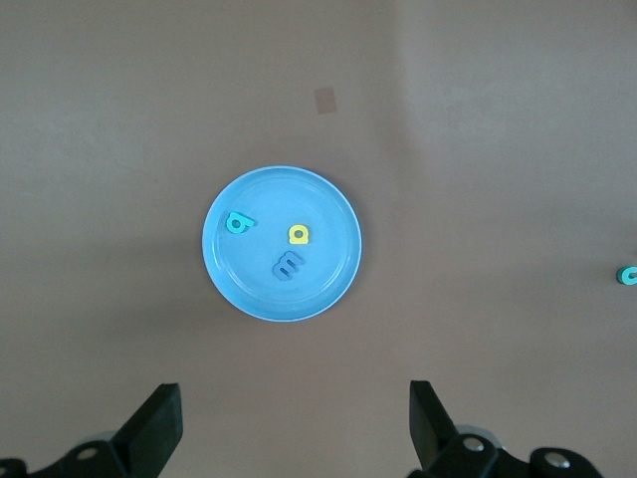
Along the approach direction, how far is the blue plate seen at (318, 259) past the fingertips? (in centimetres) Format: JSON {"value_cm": 34.1}
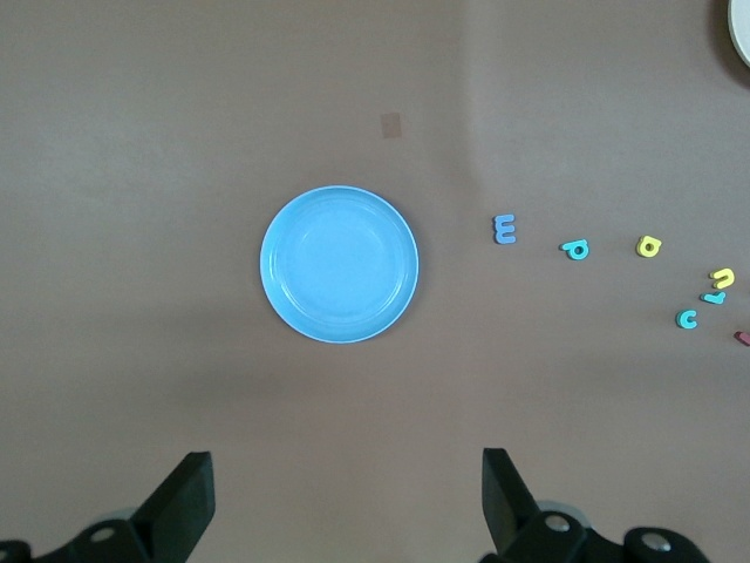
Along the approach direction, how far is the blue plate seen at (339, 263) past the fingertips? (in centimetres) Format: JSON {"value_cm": 43.0}
